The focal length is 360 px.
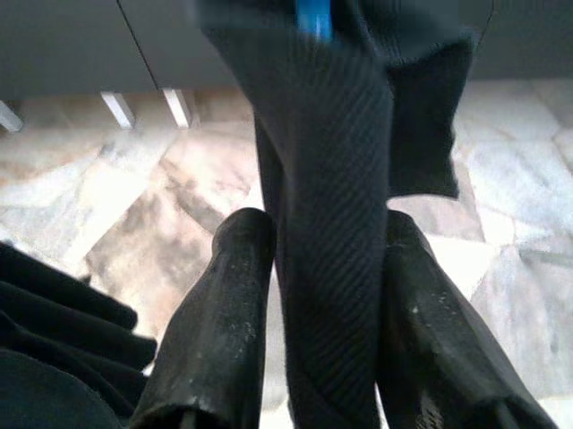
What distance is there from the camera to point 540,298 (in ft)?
2.512

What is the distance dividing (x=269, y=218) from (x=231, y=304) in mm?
37

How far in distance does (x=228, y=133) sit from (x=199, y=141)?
91 mm

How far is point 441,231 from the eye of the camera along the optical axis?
33.98 inches

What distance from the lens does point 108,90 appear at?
93.5cm

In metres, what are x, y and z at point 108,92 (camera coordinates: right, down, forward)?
(-0.481, -0.326, 0.946)

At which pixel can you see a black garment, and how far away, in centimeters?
(331, 224), 6.2 centimeters

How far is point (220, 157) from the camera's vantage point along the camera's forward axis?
40.71 inches

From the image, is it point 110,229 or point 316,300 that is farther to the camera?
point 110,229

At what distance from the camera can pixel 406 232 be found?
78 millimetres

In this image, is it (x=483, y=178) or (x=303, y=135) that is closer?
(x=303, y=135)

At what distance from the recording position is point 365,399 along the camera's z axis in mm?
65

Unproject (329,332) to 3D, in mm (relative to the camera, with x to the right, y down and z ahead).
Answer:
(7, 21, 63)

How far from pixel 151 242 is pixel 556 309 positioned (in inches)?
36.38

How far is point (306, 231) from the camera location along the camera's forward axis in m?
0.064

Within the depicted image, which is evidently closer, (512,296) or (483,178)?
(512,296)

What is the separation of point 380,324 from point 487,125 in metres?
1.150

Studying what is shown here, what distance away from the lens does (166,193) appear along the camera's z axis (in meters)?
0.971
